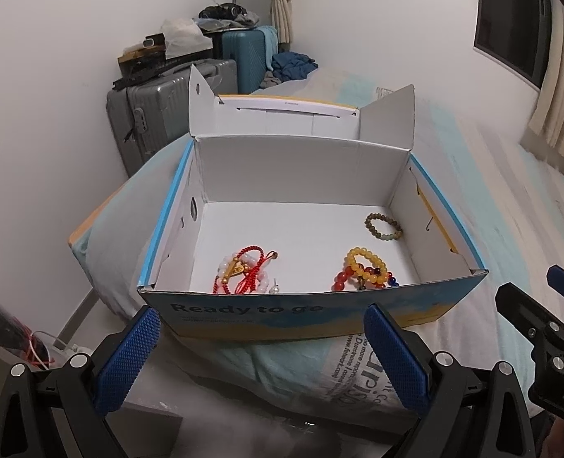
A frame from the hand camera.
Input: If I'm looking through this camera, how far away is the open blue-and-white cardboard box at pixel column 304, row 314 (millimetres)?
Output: The depth is 208 mm.
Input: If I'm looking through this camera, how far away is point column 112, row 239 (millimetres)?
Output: The depth is 365 mm.
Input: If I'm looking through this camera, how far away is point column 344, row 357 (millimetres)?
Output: The depth is 270 mm.
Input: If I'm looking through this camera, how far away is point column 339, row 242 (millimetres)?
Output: The depth is 372 mm.
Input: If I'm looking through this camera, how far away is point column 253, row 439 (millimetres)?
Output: The depth is 560 mm.
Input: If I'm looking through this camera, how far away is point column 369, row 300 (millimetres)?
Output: The depth is 200 mm.
